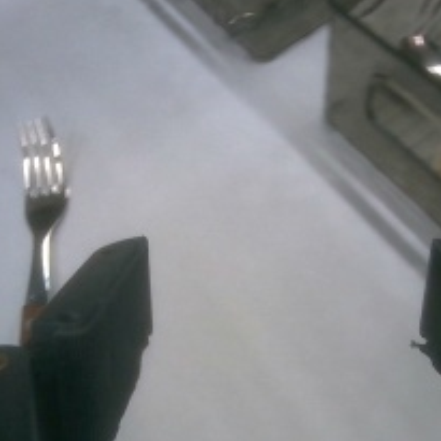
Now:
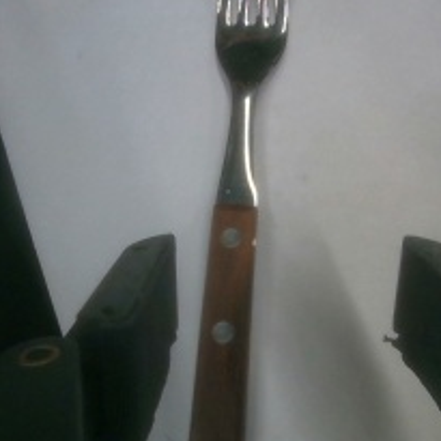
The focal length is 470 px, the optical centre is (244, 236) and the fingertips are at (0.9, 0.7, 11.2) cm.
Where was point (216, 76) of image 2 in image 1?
[26, 230]
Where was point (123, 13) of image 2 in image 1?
out of view
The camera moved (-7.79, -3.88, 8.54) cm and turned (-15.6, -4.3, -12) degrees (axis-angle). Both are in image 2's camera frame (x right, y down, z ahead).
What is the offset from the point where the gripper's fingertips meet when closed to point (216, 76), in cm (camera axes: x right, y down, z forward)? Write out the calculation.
Match in image 1: (26, 230)
Lens distortion: small
Without the rotation = (26, 230) rotated by (15.6, 4.3, 12) degrees = (77, 58)
Shift in x = 77 − 216 = -139 px
Pixels from centre = 77 − 244 = -167 px
Depth = (focal length × move right − pixels from centre × move ahead) ÷ shift = (470 × (-7.79) − (-167) × 8.54) ÷ (-139) = (-3661.3 − (-1426.18)) ÷ (-139) = -2235.12 ÷ (-139) = 16.1 cm
Right of the camera = (x − centre x) × depth ÷ focal length = (216 − 244) × 16.1 ÷ 470 = -1.0 cm
Down from the camera = (y − centre y) × depth ÷ focal length = (76 − 236) × 16.1 ÷ 470 = -5.5 cm
From the fingertips = (right, down, depth) − fingertips = (-1.0, -5.5, 16.1) − (0.9, 0.7, 11.2) = (-1.9, -6.2, 4.9) cm
Between the fingers? no
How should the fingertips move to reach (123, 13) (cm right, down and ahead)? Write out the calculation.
Match in image 1: out of view, so can't triangulate
Estimated depth ≈ 16.6 cm
Right of the camera = (x − centre x) × depth ÷ focal length = (123 − 244) × 16.6 ÷ 470 = -4.3 cm
Down from the camera = (y − centre y) × depth ÷ focal length = (13 − 236) × 16.6 ÷ 470 = -7.9 cm
From the fingertips = (right, down, depth) − fingertips = (-4.3, -7.9, 16.6) − (0.9, 0.7, 11.2) = (-5.2, -8.6, 5.4) cm
Between the fingers? no
